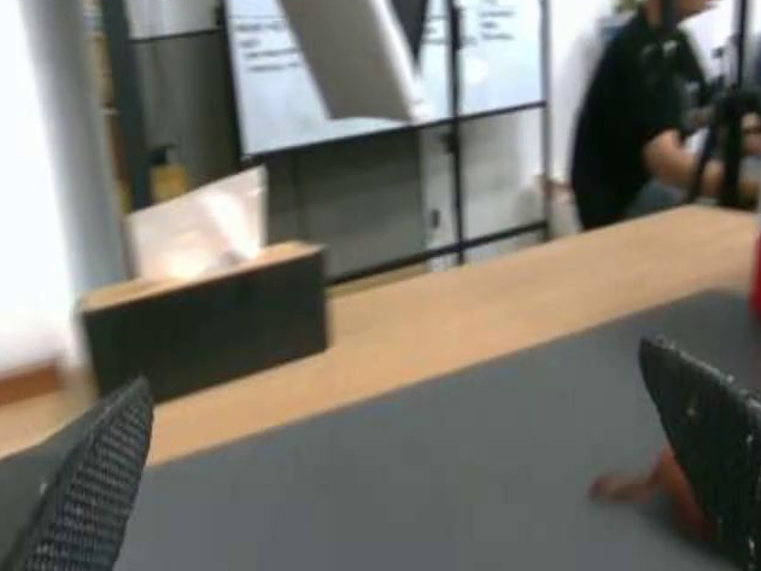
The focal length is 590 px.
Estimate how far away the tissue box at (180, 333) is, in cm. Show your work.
Physical span ≈ 20.8 cm
Edge pixels: (89, 356), (327, 296)
Apparent span = √((327 − 89)² + (356 − 296)²) = 245 px
Distance from the camera = focal length × physical span / apparent span = 590 × 20.8 / 245 = 50.1 cm
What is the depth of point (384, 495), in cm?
36.7
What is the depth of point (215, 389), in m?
0.501
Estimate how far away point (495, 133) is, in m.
2.430
